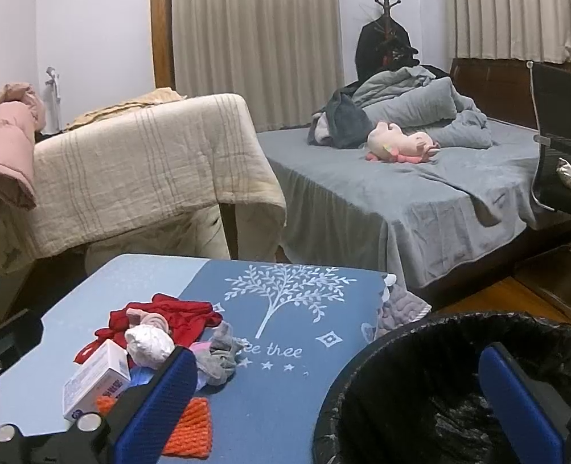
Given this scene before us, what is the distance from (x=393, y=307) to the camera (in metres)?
0.557

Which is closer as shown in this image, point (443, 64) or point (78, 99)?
point (78, 99)

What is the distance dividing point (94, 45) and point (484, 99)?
128.46 inches

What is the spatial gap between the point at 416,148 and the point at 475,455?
116.4 centimetres

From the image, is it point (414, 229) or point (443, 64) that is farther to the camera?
point (443, 64)

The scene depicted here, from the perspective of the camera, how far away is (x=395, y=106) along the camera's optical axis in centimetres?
168.5

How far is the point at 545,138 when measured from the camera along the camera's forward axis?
38.70 inches

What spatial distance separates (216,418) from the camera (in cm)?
33.0

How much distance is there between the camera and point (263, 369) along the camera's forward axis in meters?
0.394

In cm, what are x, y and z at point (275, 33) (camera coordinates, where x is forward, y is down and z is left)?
(260.5, -166.2, 13.5)

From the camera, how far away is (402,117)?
166.4cm

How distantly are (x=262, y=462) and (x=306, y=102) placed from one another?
117.61 inches

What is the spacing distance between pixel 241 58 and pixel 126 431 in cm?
292.9

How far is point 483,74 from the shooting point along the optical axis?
2.488 m

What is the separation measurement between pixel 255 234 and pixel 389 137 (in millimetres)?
765

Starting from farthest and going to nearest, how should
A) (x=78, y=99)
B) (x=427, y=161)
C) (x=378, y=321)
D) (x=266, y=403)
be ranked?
(x=78, y=99), (x=427, y=161), (x=378, y=321), (x=266, y=403)

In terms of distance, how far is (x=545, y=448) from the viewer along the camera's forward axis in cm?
5.3

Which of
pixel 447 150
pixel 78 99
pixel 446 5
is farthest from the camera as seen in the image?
pixel 446 5

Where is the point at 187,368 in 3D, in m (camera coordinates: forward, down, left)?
(0.108, 0.045, 0.034)

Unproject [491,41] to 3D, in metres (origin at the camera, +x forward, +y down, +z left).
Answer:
(2.278, -1.675, -1.677)

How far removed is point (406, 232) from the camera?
93.9 cm

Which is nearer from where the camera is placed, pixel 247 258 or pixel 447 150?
pixel 247 258

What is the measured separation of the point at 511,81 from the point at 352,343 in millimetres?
2868
